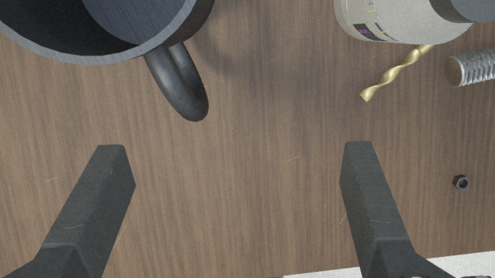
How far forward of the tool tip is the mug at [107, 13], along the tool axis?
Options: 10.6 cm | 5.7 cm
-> 10.6 cm
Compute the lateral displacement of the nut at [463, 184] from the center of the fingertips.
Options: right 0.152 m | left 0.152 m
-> right 0.152 m
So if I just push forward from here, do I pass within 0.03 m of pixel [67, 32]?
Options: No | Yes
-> No
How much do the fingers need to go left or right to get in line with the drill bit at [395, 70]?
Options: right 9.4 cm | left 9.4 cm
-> right 9.4 cm
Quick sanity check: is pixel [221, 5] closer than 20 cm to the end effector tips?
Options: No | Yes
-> Yes
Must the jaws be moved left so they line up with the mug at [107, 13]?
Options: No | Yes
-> Yes
